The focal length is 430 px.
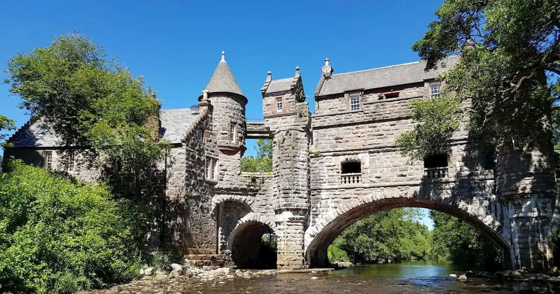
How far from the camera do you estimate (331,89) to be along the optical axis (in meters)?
29.3

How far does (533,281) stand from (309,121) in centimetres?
1335

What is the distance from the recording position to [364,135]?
77.2 feet

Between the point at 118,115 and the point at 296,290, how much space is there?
12.4 meters

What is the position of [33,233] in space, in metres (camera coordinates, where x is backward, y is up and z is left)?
(-14.04, -2.81, 8.03)

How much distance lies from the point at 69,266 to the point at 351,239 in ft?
97.7

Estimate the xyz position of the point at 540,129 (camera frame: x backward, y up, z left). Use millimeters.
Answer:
(-18094, 724, -10897)

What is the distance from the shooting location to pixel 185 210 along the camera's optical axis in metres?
23.8

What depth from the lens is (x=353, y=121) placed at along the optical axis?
23719 mm

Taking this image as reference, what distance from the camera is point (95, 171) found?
25438 millimetres

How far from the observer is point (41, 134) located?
26.9 metres

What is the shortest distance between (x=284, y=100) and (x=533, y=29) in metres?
15.8

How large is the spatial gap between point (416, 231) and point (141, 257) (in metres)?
44.8

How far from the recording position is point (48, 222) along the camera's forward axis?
15664 millimetres

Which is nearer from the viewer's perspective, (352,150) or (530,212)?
(530,212)

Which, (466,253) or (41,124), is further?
(466,253)

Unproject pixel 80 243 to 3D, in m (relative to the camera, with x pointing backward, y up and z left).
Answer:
(-15.76, -3.52, 7.27)

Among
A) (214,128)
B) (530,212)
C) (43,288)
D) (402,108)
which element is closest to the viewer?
(43,288)

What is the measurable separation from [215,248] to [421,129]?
1407 centimetres

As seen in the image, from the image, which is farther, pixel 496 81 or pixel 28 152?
pixel 28 152

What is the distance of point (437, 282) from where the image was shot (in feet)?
62.4

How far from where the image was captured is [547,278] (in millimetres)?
16141

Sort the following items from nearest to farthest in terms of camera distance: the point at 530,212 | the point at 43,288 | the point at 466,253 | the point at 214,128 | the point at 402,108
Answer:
the point at 43,288 → the point at 530,212 → the point at 402,108 → the point at 214,128 → the point at 466,253
